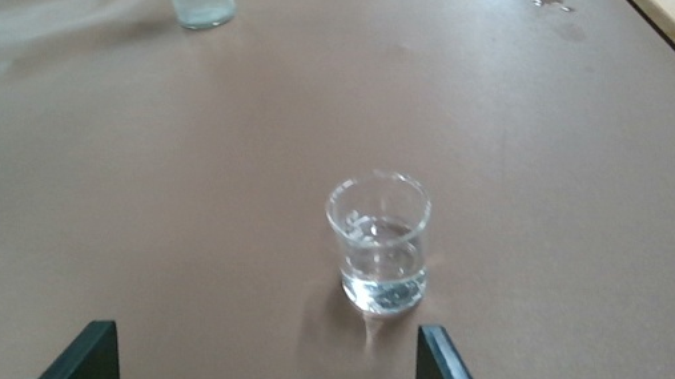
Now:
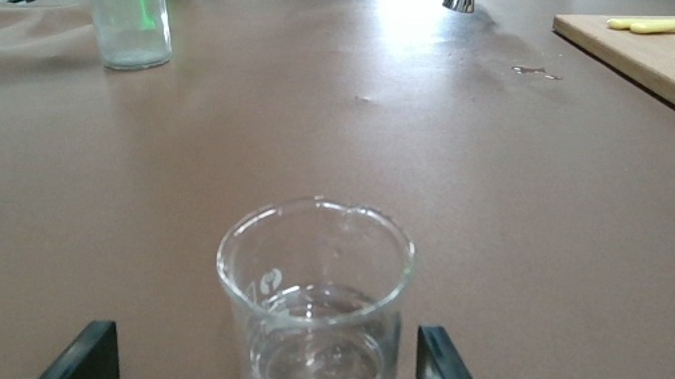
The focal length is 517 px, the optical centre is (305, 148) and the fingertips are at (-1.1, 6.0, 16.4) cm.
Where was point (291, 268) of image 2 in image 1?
[363, 208]
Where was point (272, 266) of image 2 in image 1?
[352, 209]
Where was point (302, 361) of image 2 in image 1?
[372, 259]
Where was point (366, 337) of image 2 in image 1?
[408, 244]
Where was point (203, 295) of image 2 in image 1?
[303, 220]
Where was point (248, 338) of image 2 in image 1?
[342, 247]
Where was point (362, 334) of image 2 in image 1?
[406, 243]
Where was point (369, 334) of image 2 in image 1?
[410, 243]
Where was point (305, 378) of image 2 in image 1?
[374, 268]
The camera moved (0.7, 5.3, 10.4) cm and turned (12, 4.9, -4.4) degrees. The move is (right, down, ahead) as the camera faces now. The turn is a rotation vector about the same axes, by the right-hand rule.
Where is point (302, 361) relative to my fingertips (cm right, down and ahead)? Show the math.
Same point in image 1: (372, 259)
Lens distortion: small
Corrected for the turn = (372, 259) rotated by (-12, -4.9, 4.4) degrees = (317, 382)
Shift in y = 382 - 361 = 21 px
Pixels from centre = 382 - 148 = 234 px
Depth = (focal length · move down - pixels from centre · move ahead) / shift = (517 · 5.3 - 234 · 10.4) / 21 = (2740.1 - 2433.6) / 21 = 306.5 / 21 = 14.6 cm
Right of the camera = (x - centre x) · depth / focal length = (302 - 305) · 14.6 / 517 = -0.1 cm
Down from the camera = (y - centre y) · depth / focal length = (361 - 148) · 14.6 / 517 = 6.0 cm
From the fingertips = (right, down, depth) - fingertips = (-0.1, 6.0, 14.6) - (-1.1, 6.0, 16.4) = (1.0, 0.0, -1.8) cm
Between the fingers? yes
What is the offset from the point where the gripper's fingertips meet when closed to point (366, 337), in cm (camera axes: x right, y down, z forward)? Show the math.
Same point in image 1: (408, 244)
Lens distortion: small
Corrected for the turn = (408, 244) rotated by (-12, -4.9, 4.4) degrees = (355, 367)
Shift in y = 367 - 337 = 30 px
Pixels from centre = 367 - 148 = 219 px
Depth = (focal length · move down - pixels from centre · move ahead) / shift = (517 · 5.3 - 219 · 10.4) / 30 = (2740.1 - 2277.6) / 30 = 462.5 / 30 = 15.4 cm
Right of the camera = (x - centre x) · depth / focal length = (366 - 305) · 15.4 / 517 = 1.8 cm
Down from the camera = (y - centre y) · depth / focal length = (337 - 148) · 15.4 / 517 = 5.6 cm
From the fingertips = (right, down, depth) - fingertips = (1.8, 5.6, 15.4) - (-1.1, 6.0, 16.4) = (2.9, -0.4, -1.0) cm
Between the fingers? maybe
